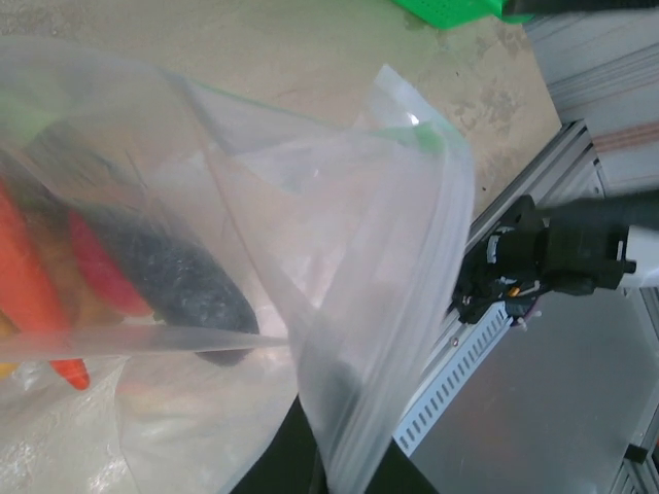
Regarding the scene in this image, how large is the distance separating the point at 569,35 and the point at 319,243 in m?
0.530

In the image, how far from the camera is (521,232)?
472 millimetres

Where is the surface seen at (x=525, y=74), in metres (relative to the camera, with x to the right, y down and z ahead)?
(0.284, -0.240, 0.563)

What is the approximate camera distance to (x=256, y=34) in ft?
1.164

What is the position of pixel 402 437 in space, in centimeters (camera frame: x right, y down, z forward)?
(8.2, 20.6, 42.5)

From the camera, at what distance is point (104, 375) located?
0.934 feet

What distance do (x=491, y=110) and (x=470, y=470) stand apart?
448mm

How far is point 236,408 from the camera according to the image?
336 mm

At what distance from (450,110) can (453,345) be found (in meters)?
0.279

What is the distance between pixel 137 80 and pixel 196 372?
23.2 cm

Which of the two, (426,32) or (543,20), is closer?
(426,32)

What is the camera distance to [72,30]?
0.282 m

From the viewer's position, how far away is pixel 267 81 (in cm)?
35.8

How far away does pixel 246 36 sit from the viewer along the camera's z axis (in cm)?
35.0

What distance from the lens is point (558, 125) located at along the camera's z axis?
60.2 cm

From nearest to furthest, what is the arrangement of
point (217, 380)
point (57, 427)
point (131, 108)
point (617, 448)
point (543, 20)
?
point (57, 427), point (131, 108), point (217, 380), point (543, 20), point (617, 448)

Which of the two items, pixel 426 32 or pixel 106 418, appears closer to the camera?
pixel 106 418

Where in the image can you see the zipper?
(408, 329)
